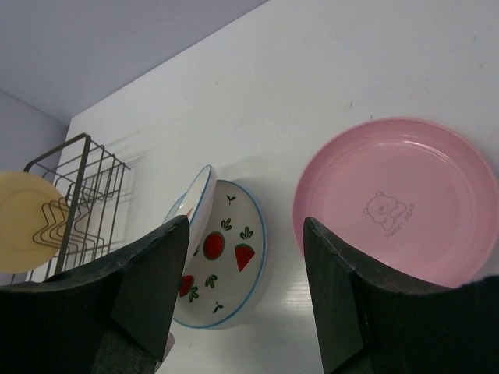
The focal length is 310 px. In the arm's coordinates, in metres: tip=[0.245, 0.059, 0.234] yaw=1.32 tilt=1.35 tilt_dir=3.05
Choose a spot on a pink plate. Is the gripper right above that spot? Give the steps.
Pink plate: pixel (401, 187)
Spot straight below the gripper: (370, 277)
Offset right in the picture: about 0.045 m
Offset up in the picture: about 0.090 m
Picture right, in the arm's axes = (cos(yaw), sin(yaw)) = (cos(1.32), sin(1.32)) = (0.248, 0.969)
Picture up, in the arm's axes = (-sin(yaw), cos(yaw)) = (-0.969, 0.248)
Move = offset right * picture right + offset up * picture up = 0.045 * (0.248, 0.969) + 0.090 * (-0.969, 0.248) = (-0.076, 0.066) m
Target = tip + move = (0.245, 0.059) + (-0.076, 0.066) = (0.169, 0.125) m
Distance to move = sqrt((-0.076)^2 + 0.066^2) = 0.101 m
Lined up (within 0.02 m)? 0.101 >= 0.02, so no
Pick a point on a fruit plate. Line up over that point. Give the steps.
Fruit plate: pixel (221, 276)
Spot straight below the gripper: (370, 277)
Offset right in the picture: about -0.193 m
Offset up in the picture: about 0.013 m
Picture right, in the arm's axes = (cos(yaw), sin(yaw)) = (cos(1.32), sin(1.32)) = (0.248, 0.969)
Picture up, in the arm's axes = (-sin(yaw), cos(yaw)) = (-0.969, 0.248)
Move = offset right * picture right + offset up * picture up = -0.193 * (0.248, 0.969) + 0.013 * (-0.969, 0.248) = (-0.060, -0.184) m
Target = tip + move = (0.245, 0.059) + (-0.060, -0.184) = (0.185, -0.125) m
Distance to move = sqrt((-0.060)^2 + (-0.184)^2) = 0.194 m
Lined up before moving (within 0.02 m)? 0.194 >= 0.02, so no
